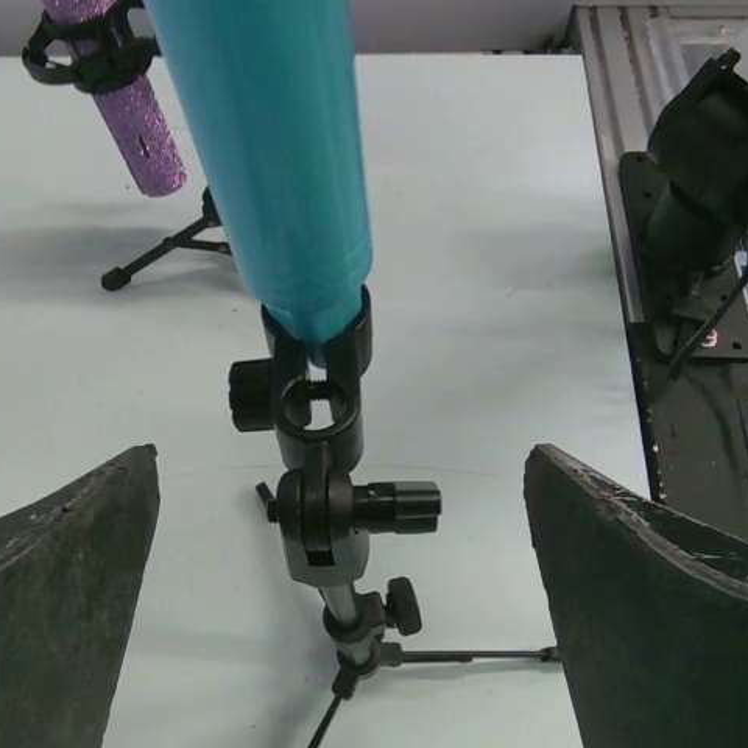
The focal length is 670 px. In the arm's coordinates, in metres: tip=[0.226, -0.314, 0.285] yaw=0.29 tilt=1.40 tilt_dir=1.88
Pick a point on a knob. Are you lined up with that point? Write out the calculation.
Knob: at (407, 502)
Spot straight below the gripper: (342, 470)
Gap right in the picture ≈ 0.015 m
Gap up in the picture ≈ -0.006 m
Picture right, in the arm's axes = (cos(yaw), sin(yaw)) = (cos(0.29), sin(0.29)) = (0.958, 0.286)
Picture up, in the arm's axes = (-sin(yaw), cos(yaw)) = (-0.286, 0.958)
Move = gap right × picture right + gap up × picture up = 0.015 × (0.958, 0.286) + (-0.006) × (-0.286, 0.958) = (0.016, -0.001) m
New position = tip + move = (0.226, -0.314) + (0.016, -0.001) = (0.242, -0.315) m
Distance to move = √(0.016² + (-0.001)²) = 0.016 m
Lined up (within 0.02 m)? 0.016 < 0.02, so yes
